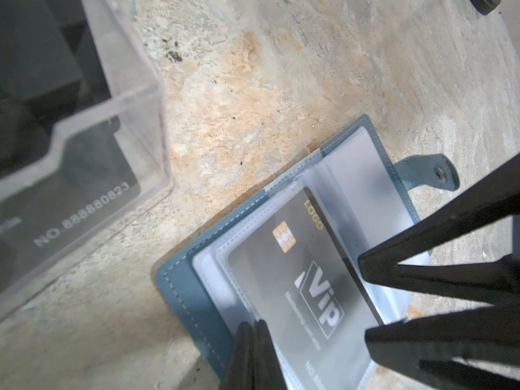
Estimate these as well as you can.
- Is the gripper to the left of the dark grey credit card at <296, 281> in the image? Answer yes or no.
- yes
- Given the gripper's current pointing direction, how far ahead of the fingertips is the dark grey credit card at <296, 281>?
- 18 mm
